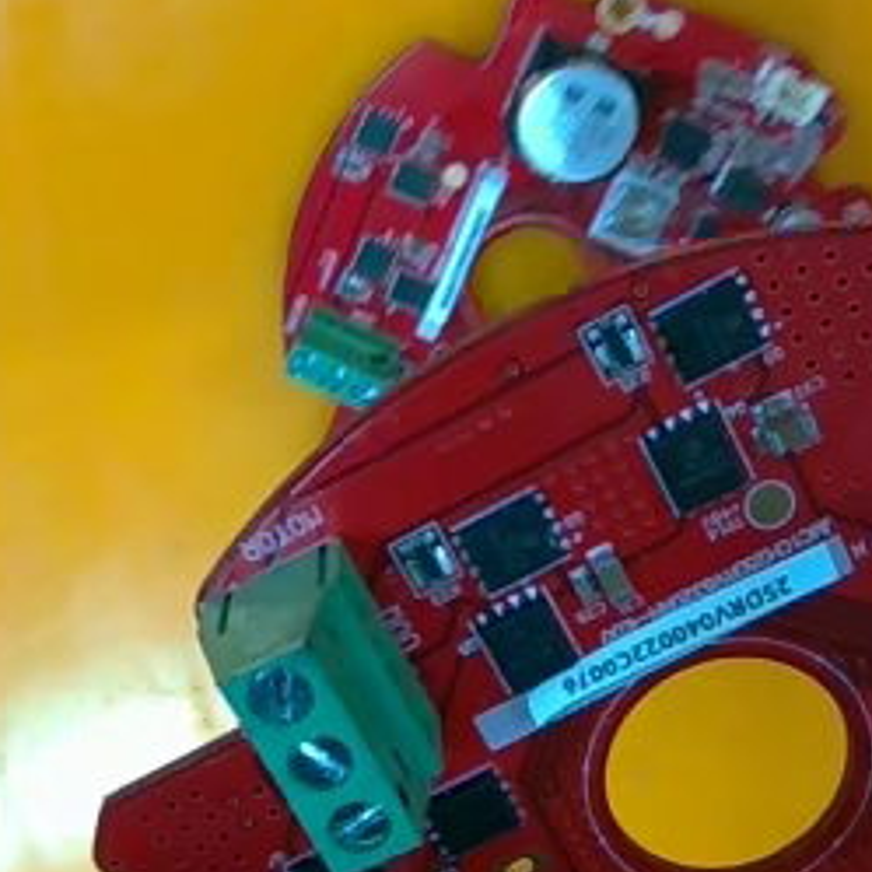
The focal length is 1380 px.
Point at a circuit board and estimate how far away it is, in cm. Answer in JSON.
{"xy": [625, 124], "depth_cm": 18.5}
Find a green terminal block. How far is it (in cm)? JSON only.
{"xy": [337, 358], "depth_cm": 20.4}
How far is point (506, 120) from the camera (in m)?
0.20
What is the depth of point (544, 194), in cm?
20.6
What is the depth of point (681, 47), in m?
0.20
